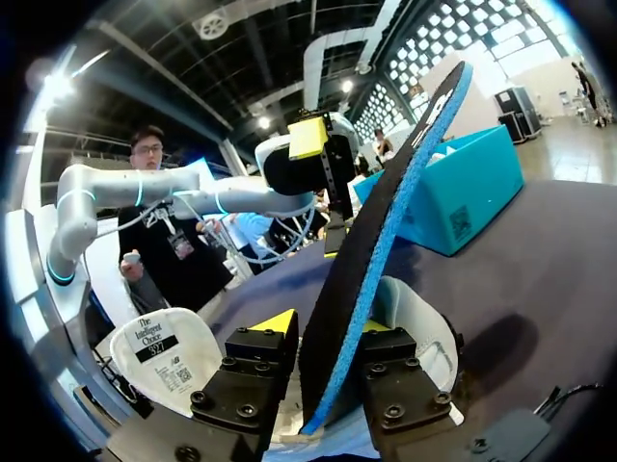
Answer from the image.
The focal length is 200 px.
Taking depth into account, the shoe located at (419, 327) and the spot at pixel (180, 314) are 0.15 m apart.
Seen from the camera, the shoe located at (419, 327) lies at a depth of 0.09 m.
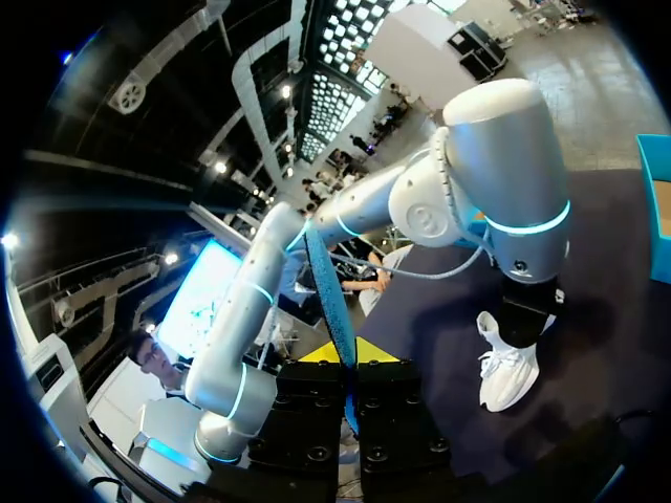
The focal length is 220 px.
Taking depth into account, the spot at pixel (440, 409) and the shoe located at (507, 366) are 0.26 m apart.
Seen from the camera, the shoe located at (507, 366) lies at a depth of 0.28 m.
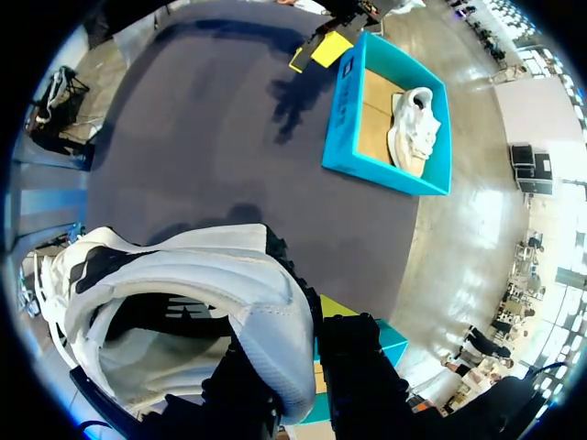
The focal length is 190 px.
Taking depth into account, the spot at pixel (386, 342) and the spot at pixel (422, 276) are 1.63 m apart.
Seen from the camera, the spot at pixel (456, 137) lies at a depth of 1.66 m.
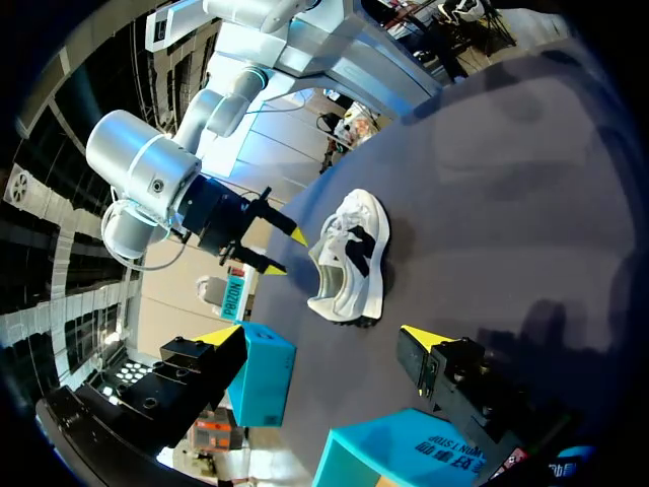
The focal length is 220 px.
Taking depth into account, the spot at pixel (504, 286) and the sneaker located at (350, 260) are 0.25 m apart.
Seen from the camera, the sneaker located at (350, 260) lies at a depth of 0.36 m.
